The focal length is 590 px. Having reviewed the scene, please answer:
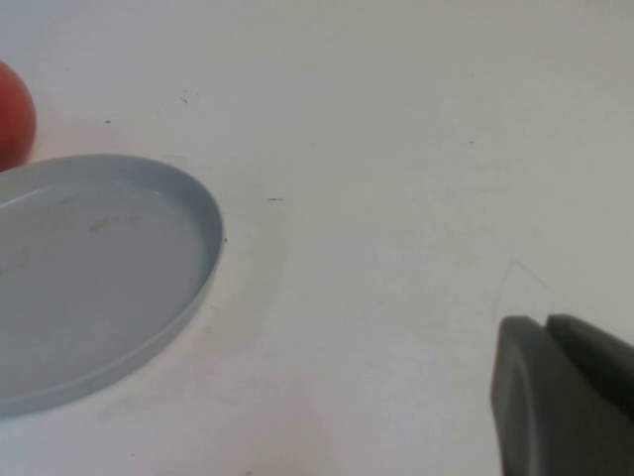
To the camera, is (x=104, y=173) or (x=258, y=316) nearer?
(x=258, y=316)

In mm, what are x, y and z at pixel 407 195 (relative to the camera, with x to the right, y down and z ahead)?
(61, -30, 366)

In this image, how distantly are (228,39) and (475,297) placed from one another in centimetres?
35.0

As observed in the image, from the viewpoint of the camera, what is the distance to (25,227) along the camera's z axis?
1.130 ft

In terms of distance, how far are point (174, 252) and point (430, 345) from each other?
0.145 metres

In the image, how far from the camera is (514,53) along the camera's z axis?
20.09 inches

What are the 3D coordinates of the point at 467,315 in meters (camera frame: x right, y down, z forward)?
(0.078, 0.035, 0.294)

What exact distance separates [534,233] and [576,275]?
35 millimetres

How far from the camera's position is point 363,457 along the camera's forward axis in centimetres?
24.0

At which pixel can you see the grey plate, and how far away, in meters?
(99, 267), 0.320 meters

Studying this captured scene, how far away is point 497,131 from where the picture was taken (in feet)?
1.376

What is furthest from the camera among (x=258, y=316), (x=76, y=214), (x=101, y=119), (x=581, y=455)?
(x=101, y=119)

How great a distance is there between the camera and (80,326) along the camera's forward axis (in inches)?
11.41

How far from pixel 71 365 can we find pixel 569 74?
0.423 metres

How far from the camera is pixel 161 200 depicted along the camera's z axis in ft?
1.180

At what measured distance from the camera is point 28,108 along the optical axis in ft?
1.320

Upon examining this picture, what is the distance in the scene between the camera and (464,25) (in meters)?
0.554

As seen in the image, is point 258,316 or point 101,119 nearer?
point 258,316
